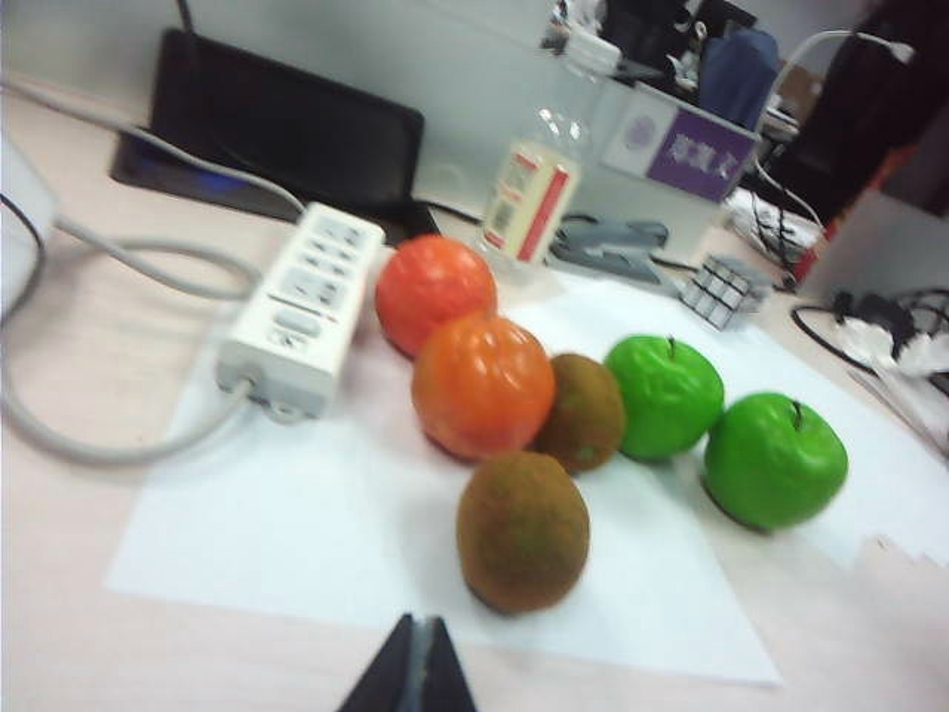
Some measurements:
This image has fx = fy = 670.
[request] If a loop walks image rows from top to bottom, which of the kiwi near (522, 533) or the white power strip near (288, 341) does it hit last?
[reply] the kiwi
[request] If the camera swivels sideways, in which direction, left or right, is the white power strip lost before it is ever centred?
[reply] right
[request] Seen from the camera, which direction should I sweep my arm to get from the kiwi over to the white power strip: left or right?
[reply] left
